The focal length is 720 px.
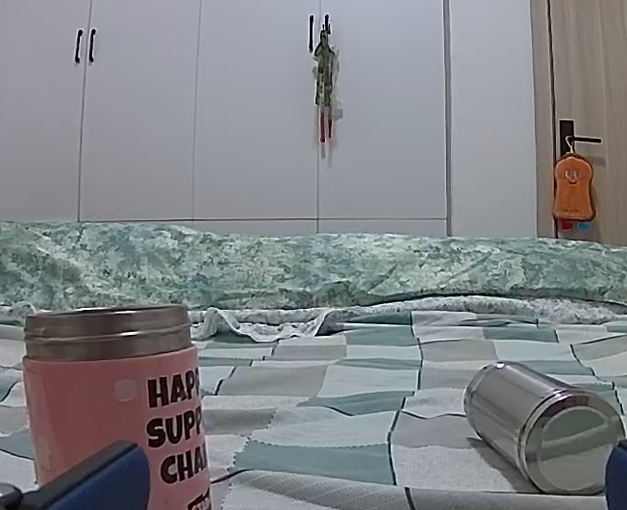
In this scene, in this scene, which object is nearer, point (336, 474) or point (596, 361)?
point (336, 474)

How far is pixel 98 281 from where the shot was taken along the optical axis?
1.28 m

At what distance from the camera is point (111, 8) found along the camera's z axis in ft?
8.21

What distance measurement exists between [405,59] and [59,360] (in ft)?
7.46

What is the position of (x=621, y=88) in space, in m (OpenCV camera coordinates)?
(1.083, -0.601, 2.338)

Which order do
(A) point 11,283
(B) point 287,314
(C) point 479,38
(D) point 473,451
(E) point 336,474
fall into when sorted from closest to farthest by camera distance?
(E) point 336,474 < (D) point 473,451 < (B) point 287,314 < (A) point 11,283 < (C) point 479,38

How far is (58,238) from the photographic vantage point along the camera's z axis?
140.5 centimetres

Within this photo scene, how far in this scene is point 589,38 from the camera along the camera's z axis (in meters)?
2.35

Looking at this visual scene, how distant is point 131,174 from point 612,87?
68.11 inches

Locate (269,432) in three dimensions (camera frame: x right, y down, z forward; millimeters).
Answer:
(-34, 133, 531)

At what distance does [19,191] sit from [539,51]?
6.409 feet

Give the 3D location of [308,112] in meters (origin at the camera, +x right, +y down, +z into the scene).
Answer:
(-0.022, -0.488, 2.430)

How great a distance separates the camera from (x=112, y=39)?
8.203 ft

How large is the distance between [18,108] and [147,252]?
1.50 m

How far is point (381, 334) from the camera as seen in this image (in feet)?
3.48

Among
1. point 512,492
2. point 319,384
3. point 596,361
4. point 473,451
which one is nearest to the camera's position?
point 512,492

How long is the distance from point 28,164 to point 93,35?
0.53 metres

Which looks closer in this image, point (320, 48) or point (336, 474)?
point (336, 474)

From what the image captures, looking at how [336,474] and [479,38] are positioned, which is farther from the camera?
[479,38]

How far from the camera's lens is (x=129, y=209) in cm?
248.5

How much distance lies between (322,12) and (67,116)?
1.00 metres

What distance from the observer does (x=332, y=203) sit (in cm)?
241.8

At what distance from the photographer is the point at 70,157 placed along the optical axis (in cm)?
250.9
